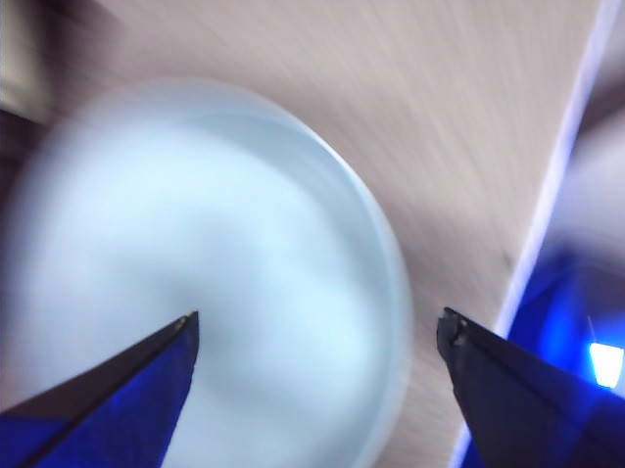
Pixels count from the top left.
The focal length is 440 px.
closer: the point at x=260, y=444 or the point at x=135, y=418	point at x=135, y=418
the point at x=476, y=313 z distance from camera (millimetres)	197
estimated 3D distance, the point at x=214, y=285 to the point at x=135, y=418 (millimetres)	156
